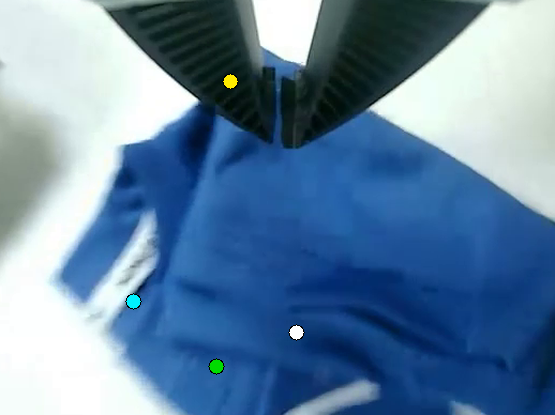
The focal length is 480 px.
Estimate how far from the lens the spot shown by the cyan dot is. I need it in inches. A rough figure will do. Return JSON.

{"result_in": 7}

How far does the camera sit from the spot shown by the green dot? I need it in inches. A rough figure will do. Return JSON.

{"result_in": 6}

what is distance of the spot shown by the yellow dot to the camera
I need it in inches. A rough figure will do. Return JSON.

{"result_in": 4}

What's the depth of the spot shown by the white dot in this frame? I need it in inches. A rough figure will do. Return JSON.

{"result_in": 6}

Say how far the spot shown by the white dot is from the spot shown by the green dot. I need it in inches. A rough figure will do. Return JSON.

{"result_in": 1}

